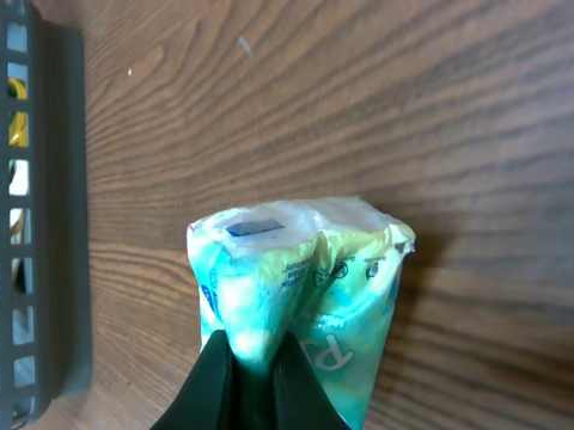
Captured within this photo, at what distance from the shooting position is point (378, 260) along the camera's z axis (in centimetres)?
9.2

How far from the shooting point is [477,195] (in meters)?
0.109

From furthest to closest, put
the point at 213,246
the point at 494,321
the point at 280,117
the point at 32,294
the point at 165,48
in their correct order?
1. the point at 32,294
2. the point at 165,48
3. the point at 280,117
4. the point at 494,321
5. the point at 213,246

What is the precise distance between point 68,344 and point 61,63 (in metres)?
0.231

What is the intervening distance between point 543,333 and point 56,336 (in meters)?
0.310

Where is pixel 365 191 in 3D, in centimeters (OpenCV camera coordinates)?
(2.6, -0.8, 13.2)

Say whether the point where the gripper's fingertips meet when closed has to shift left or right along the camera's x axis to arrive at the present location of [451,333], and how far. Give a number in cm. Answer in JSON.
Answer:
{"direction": "right", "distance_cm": 5.6}

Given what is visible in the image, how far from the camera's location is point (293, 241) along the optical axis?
86 millimetres

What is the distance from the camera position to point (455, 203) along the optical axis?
0.113 meters

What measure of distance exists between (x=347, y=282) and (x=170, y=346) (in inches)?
6.48

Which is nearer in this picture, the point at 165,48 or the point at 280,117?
the point at 280,117

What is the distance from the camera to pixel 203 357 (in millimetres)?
77

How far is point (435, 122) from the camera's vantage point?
11.6 cm

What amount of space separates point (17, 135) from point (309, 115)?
0.803 ft

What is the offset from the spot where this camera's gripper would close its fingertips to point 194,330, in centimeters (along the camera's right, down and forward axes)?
(-4.0, 2.8, 10.8)

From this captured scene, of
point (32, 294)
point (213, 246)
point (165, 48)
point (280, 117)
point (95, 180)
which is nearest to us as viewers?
point (213, 246)

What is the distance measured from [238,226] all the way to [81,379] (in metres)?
0.302

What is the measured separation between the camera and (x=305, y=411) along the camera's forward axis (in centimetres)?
5.9

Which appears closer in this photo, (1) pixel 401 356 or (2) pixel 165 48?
(1) pixel 401 356

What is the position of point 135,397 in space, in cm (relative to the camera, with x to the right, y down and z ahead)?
(-10.3, 12.4, 25.4)

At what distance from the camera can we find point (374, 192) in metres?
0.129

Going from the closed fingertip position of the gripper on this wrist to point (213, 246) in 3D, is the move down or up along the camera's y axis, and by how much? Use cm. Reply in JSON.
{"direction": "up", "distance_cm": 2.7}

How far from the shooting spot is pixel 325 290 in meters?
0.092

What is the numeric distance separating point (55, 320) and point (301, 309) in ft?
0.888

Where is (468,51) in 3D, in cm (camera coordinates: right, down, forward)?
(4.9, -4.4, 11.0)

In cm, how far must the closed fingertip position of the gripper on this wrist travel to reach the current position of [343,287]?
2.9

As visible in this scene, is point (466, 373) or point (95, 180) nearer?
point (466, 373)
